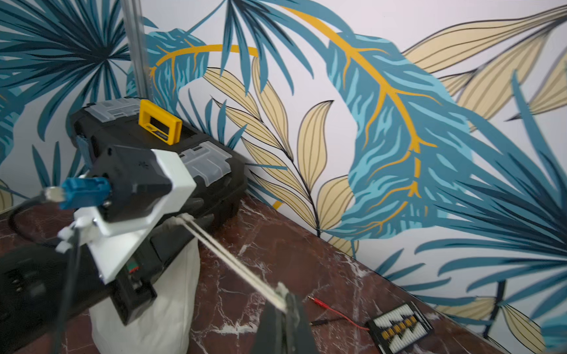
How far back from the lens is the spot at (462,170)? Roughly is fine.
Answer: 42cm
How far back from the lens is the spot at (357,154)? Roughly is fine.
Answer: 49cm
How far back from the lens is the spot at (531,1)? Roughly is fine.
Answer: 30cm
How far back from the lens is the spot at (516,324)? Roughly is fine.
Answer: 49cm
